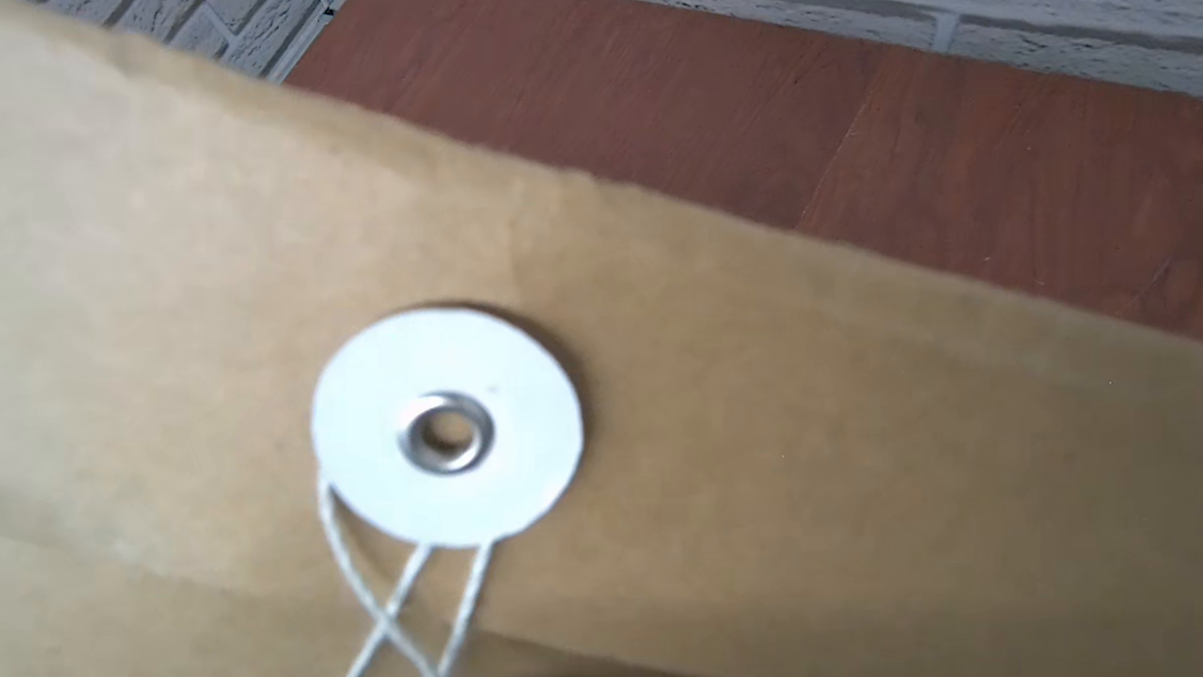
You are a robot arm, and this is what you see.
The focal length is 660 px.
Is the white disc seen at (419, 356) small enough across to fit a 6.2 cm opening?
Yes
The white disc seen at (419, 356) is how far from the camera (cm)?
Around 5.8 cm
